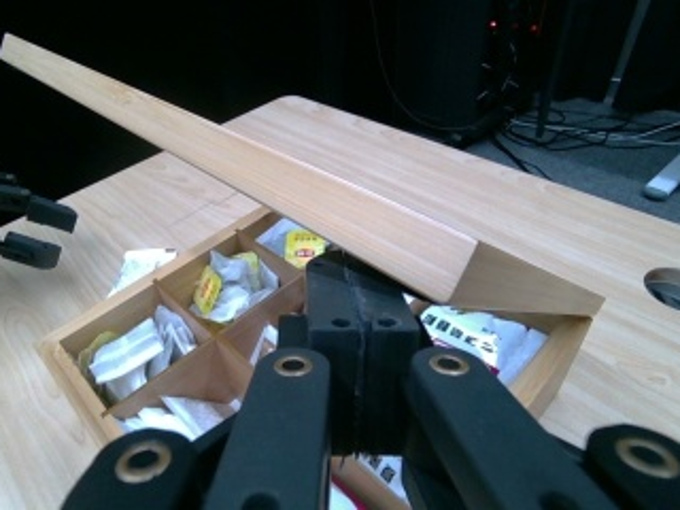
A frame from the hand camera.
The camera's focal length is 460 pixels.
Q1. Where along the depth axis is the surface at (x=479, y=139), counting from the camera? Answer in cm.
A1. The surface at (x=479, y=139) sits about 186.3 centimeters away.

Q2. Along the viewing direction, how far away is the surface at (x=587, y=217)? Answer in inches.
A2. Looks like 17.5 inches.

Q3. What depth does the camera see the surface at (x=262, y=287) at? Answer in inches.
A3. Maybe 12.1 inches.

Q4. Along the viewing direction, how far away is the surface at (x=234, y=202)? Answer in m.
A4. It's roughly 0.489 meters from the lens.

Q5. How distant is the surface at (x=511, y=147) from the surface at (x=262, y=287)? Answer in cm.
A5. Just about 173.3 centimeters.

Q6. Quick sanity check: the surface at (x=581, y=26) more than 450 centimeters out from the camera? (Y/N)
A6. N

